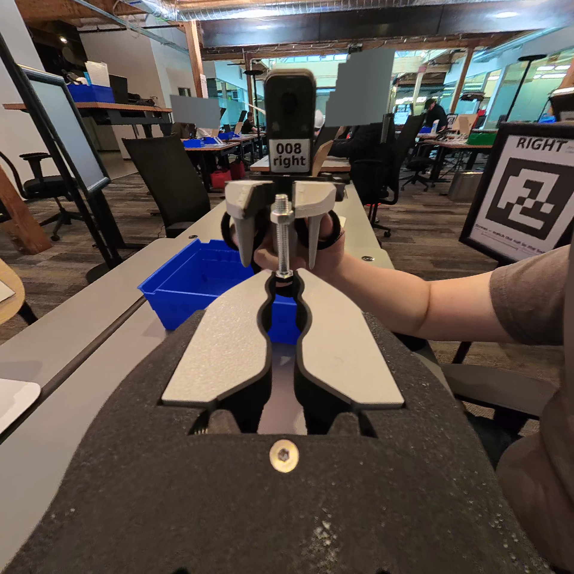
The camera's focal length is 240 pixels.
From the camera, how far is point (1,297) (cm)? 30.1 cm
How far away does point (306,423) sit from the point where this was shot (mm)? 314 mm
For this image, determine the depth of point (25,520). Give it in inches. 9.4 in
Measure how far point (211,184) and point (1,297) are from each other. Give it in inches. 191.1 in
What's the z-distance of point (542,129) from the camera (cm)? 50.8 cm
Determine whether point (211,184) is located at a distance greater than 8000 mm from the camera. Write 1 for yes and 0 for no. 0
